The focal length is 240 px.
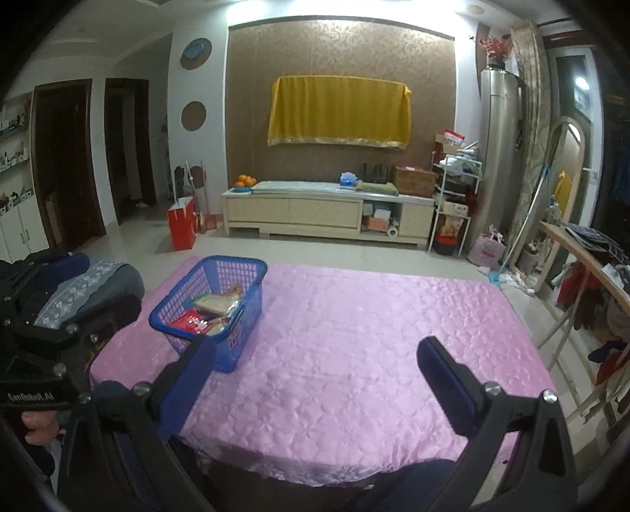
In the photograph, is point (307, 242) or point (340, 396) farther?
point (307, 242)

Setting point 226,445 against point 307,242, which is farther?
point 307,242

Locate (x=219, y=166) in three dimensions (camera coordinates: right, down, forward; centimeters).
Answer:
(-94.2, -98.4, 206.9)

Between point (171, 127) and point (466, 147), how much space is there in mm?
2821

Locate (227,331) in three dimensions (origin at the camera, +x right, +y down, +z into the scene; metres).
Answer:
(-0.147, 0.107, 0.371)

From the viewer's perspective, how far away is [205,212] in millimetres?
2296

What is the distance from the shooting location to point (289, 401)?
15.45 inches

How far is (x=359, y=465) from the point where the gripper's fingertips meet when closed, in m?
0.326

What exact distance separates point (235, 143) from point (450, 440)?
8.057 feet

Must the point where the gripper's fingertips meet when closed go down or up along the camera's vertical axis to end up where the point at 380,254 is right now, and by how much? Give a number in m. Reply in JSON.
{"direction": "up", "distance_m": 0.134}

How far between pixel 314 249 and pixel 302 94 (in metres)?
1.321

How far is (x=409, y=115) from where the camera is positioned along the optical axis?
5.274 feet

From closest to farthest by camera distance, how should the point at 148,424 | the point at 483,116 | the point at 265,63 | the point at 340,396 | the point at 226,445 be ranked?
the point at 148,424 → the point at 226,445 → the point at 340,396 → the point at 483,116 → the point at 265,63

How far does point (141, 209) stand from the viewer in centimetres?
294.2

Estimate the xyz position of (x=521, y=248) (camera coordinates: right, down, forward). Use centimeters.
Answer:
(181.8, -16.7, 155.4)

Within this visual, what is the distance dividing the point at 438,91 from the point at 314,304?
2.139 metres

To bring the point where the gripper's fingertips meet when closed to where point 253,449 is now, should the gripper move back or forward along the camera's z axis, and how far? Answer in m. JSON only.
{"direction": "forward", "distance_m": 0.174}

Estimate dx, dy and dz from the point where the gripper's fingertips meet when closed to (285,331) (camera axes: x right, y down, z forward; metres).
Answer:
(-0.073, 0.113, 0.422)

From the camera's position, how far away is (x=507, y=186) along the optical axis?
1462 mm

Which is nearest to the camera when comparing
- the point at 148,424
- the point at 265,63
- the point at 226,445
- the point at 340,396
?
the point at 148,424

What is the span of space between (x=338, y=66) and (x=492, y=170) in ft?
5.066

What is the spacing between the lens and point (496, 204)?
1.558 meters

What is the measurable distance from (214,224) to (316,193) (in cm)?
112.8

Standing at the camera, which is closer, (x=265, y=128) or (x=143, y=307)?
(x=143, y=307)

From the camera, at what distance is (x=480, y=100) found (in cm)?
134.1

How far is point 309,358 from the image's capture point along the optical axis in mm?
485

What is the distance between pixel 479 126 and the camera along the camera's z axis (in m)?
1.535
